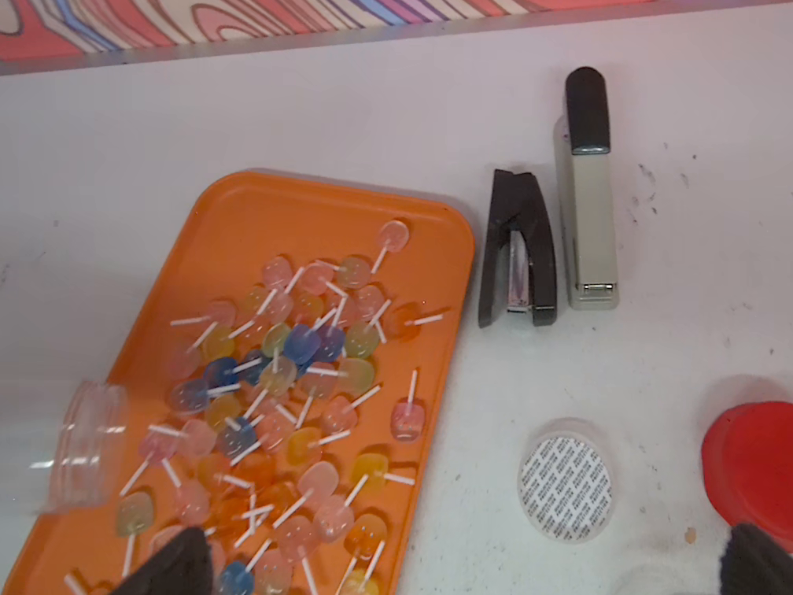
What's the camera's distance to the candies?
Answer: 33.1 cm
Order the red lid and the black stapler at column 517, row 250 by distance to the camera: which is closest?
Answer: the red lid
What depth would a depth sensor at the camera report for the white round seal?
Answer: 30.9 cm
